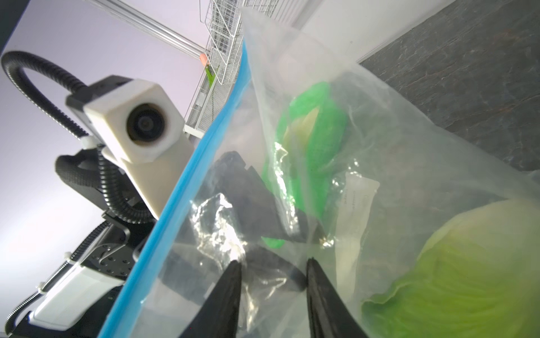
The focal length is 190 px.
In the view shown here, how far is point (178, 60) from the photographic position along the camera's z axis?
0.73 m

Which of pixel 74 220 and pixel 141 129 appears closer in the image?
pixel 141 129

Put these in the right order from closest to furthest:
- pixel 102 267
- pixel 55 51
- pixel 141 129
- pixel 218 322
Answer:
pixel 218 322, pixel 141 129, pixel 102 267, pixel 55 51

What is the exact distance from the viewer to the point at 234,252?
0.301ft

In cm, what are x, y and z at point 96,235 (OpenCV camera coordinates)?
(-17.0, 6.4, 18.3)

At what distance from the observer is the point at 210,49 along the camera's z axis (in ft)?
2.30

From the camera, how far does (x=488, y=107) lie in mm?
226

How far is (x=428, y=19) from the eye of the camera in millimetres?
350

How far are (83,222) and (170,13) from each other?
0.71 metres

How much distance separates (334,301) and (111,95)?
0.13 meters

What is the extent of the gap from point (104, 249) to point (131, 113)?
0.538 feet

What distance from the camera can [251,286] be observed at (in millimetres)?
89

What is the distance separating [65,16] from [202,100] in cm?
48.6

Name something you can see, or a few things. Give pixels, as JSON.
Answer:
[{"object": "chinese cabbage", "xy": [467, 277]}]

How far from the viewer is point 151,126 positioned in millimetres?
103

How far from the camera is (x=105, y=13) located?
2.174 feet

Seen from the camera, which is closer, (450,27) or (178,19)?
(450,27)

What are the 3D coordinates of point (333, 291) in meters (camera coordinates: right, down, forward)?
(0.024, 0.047, 0.075)
